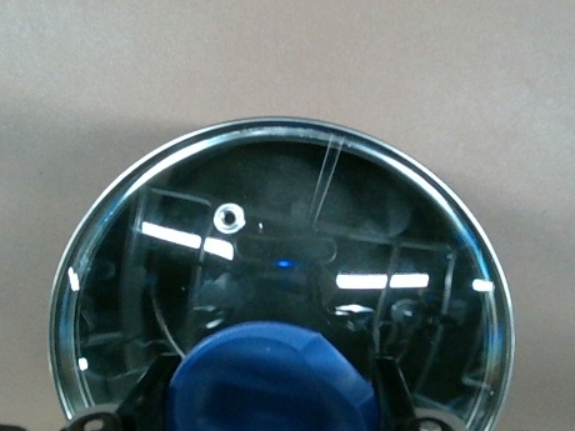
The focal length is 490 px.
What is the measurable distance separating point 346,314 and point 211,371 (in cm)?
6.5

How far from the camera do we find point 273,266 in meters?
0.179

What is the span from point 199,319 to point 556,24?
0.221 metres

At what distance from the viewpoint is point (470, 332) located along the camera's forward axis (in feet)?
0.568

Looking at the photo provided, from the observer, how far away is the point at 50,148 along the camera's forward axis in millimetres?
259

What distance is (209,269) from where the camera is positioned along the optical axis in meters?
0.181

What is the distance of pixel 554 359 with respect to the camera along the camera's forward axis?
26.1 centimetres

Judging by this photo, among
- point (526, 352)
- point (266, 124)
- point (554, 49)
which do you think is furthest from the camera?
point (526, 352)

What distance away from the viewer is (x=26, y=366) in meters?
0.279

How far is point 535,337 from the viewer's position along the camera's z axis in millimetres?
260

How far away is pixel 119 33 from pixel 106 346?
0.513 ft

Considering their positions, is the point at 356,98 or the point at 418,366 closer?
the point at 418,366

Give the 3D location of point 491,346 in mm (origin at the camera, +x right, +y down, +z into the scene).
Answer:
(73, 47, 171)

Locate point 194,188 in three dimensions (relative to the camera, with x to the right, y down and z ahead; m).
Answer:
(-0.034, -0.010, 0.178)

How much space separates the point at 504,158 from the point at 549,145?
0.94 inches

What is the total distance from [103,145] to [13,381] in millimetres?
147

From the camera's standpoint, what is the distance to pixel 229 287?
0.181 m

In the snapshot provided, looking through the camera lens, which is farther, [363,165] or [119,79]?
[119,79]

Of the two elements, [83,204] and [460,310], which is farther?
[83,204]

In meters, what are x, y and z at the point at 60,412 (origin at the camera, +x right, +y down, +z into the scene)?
(-0.131, 0.114, 0.283)

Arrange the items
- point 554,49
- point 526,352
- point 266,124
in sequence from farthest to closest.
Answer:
point 526,352 → point 554,49 → point 266,124

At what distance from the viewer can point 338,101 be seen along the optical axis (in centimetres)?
24.7

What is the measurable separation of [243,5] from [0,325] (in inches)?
8.65
